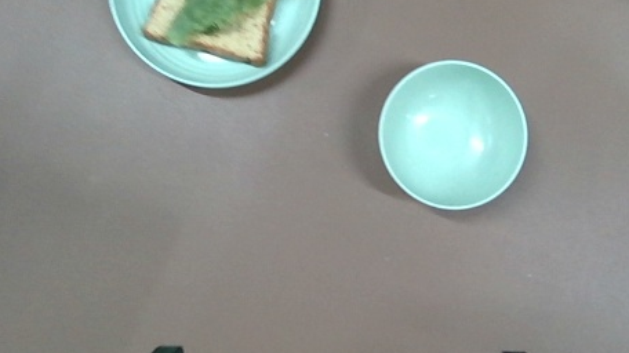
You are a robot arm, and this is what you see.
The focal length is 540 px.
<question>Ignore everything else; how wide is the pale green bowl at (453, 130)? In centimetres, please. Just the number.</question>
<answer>13.6</answer>
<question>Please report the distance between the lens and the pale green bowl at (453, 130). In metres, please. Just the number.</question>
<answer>0.525</answer>
